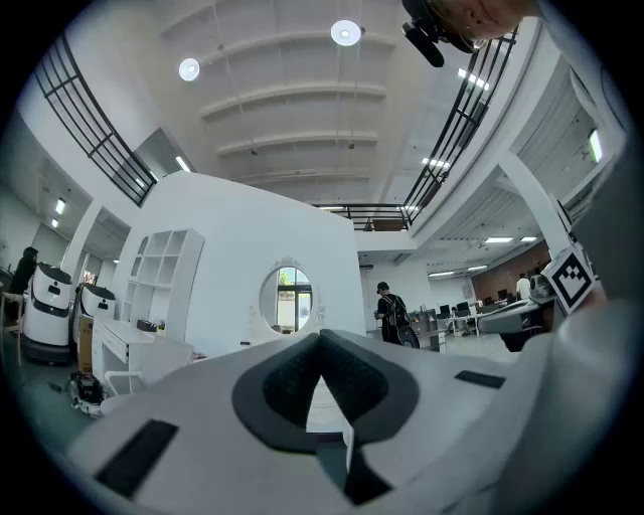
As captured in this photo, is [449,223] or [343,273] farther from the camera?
[449,223]

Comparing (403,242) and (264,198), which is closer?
(264,198)

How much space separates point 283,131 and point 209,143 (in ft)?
8.51

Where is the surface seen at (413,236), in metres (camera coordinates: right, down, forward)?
(2.121, -0.391, 3.164)

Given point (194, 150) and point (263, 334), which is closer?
point (263, 334)

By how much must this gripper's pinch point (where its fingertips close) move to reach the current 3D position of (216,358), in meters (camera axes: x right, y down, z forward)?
(-0.062, 0.002, -0.049)

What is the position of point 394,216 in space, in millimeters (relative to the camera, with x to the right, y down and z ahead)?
(1933, -969, 3664)

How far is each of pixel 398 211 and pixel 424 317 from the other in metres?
3.03

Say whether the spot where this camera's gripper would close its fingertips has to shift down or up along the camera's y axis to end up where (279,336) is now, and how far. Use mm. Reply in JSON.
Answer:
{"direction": "down", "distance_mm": 590}

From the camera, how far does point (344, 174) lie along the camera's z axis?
17.233ft

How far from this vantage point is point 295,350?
3.19 inches

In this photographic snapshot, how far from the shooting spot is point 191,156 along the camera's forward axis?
3319 mm

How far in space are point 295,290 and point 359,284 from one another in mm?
565

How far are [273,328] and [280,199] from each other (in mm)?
1383

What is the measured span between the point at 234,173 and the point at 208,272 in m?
5.32

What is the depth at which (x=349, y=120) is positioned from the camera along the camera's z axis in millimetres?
3516

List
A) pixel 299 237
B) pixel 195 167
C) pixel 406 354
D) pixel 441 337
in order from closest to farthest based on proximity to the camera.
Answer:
pixel 406 354, pixel 299 237, pixel 441 337, pixel 195 167

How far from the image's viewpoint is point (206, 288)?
4.183 feet

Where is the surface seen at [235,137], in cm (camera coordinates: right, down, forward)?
(-273.6, -378.0, 381.2)

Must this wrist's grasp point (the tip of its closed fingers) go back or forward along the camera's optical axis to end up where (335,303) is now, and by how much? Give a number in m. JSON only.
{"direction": "forward", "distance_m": 1.110}

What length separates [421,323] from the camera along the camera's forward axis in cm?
353.5

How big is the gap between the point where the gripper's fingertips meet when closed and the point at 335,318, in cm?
116.4

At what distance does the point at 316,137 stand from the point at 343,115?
1.06 m

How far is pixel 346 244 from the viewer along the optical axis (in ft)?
4.77

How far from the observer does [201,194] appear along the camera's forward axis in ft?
6.04

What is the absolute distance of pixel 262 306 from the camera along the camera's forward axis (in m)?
1.21

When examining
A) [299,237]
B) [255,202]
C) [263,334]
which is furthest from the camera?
[255,202]
